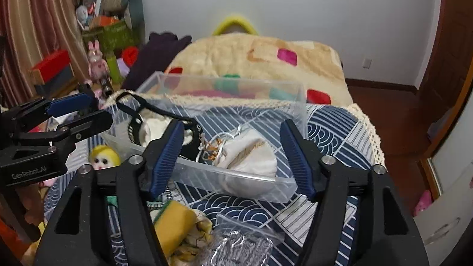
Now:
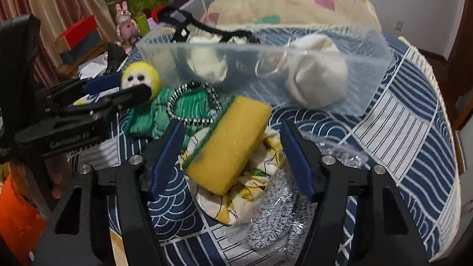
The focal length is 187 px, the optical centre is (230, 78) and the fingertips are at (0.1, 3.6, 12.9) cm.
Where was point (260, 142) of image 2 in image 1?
[194, 225]
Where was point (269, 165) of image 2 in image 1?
[200, 241]
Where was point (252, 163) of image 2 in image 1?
[187, 239]
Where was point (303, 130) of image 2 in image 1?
[230, 215]
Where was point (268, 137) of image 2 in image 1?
[199, 221]
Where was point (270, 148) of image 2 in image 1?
[201, 230]
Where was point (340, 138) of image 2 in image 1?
[262, 222]
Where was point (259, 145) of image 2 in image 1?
[193, 227]
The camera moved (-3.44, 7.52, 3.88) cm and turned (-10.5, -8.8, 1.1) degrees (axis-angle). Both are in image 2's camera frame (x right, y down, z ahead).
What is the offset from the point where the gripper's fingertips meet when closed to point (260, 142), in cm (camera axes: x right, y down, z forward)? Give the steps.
Match in image 1: (194, 225)
Lens distortion: too large to triangulate
Depth: about 13.9 cm
Right of the camera: about 2.4 cm
Down from the camera: about 5.1 cm
From the fingertips = (right, down, depth) - fingertips = (2.4, 5.1, 13.9) - (0.1, 3.6, 12.9) = (2.3, 1.5, 1.0) cm
Between the fingers? maybe
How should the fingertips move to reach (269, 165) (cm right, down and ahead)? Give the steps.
Match in image 1: (200, 241)
Lens distortion: too large to triangulate
Depth: about 12.5 cm
Right of the camera: about 2.9 cm
Down from the camera: about 6.5 cm
From the fingertips = (right, down, depth) - fingertips = (2.9, 6.5, 12.5) - (0.1, 3.6, 12.9) = (2.8, 2.9, -0.4) cm
Between the fingers? no
